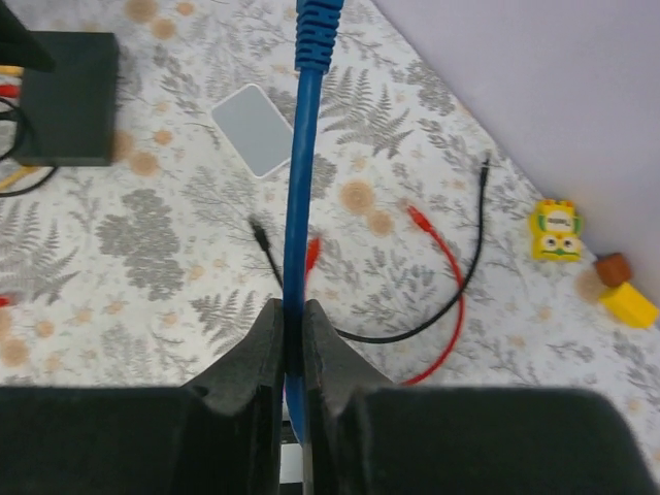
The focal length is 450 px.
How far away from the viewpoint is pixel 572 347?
0.525 m

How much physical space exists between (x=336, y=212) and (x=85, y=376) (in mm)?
330

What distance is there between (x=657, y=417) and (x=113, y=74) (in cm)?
72.8

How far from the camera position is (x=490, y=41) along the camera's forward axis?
0.470 metres

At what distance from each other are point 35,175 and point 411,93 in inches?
18.01

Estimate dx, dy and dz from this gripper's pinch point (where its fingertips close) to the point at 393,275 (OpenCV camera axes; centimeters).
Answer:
(8.3, 1.2, 36.7)

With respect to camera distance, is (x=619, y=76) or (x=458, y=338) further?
(x=458, y=338)

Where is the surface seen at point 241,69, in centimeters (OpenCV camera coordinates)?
(-10.9, -21.7, 54.0)

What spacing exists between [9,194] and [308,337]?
0.516 m

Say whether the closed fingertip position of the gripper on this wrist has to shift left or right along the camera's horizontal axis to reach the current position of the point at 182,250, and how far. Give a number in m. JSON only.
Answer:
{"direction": "left", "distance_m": 0.155}

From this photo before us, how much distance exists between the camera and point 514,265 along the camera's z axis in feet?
1.753

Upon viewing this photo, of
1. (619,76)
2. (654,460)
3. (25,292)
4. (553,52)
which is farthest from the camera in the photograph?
(654,460)

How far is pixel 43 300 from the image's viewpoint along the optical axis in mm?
464

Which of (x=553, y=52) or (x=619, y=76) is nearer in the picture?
(x=619, y=76)

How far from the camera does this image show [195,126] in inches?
20.46

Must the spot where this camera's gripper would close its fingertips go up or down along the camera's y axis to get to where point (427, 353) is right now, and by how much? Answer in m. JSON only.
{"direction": "down", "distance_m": 0.098}

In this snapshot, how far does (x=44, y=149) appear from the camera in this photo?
0.462 metres

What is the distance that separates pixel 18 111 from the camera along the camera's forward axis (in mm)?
463

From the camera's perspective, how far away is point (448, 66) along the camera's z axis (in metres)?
0.543

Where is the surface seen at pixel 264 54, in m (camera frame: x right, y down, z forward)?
(-0.082, -0.239, 0.547)

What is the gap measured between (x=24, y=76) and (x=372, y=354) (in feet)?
1.638

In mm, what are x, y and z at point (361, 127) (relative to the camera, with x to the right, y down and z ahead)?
(37, -145, 544)

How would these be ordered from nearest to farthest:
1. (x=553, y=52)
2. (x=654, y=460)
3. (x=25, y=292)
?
(x=553, y=52), (x=25, y=292), (x=654, y=460)

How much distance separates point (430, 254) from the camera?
525 mm

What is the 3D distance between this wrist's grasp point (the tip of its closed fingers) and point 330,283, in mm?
357

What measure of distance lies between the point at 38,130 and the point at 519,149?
1.789 ft

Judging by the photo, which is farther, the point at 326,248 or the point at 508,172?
the point at 508,172
